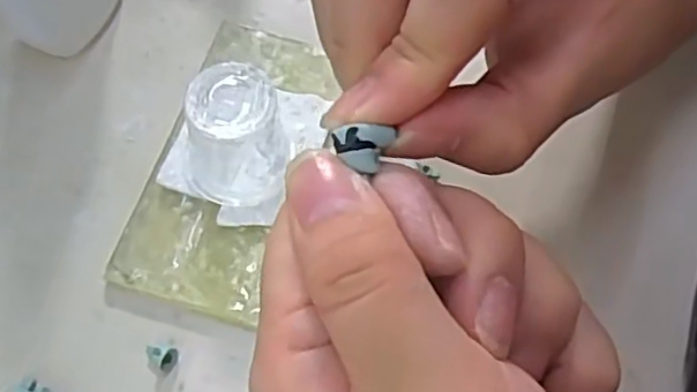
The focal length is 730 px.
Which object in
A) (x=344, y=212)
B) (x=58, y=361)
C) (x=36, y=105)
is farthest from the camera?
(x=36, y=105)

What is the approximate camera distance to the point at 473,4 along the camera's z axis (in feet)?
0.438

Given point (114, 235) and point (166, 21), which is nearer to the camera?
point (114, 235)

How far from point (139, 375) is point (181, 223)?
50 mm

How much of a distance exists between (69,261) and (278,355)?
12.6 centimetres

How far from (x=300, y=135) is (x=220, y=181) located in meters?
0.032

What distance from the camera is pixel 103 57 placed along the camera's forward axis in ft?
0.899

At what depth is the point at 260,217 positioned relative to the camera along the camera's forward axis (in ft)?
0.785

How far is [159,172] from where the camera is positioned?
245 mm

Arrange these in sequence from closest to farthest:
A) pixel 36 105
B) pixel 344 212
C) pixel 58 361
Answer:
1. pixel 344 212
2. pixel 58 361
3. pixel 36 105

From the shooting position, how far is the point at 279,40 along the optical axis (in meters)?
0.272

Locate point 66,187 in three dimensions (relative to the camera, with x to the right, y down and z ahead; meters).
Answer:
(-0.097, -0.003, 0.249)

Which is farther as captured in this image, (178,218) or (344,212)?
(178,218)

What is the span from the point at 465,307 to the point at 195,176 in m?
0.133

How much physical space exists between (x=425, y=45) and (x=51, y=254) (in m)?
0.157

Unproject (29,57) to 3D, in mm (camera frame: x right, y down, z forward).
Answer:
(-118, -51, 268)

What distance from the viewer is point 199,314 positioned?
0.757 feet

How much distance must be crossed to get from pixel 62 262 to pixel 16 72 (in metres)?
0.079

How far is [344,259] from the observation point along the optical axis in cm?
12.8

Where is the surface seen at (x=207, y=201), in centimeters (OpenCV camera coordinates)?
(-4.7, 0.2, 24.1)

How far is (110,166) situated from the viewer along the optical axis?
0.831 ft

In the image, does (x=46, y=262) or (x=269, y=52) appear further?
(x=269, y=52)

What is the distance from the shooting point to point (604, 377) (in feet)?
0.489
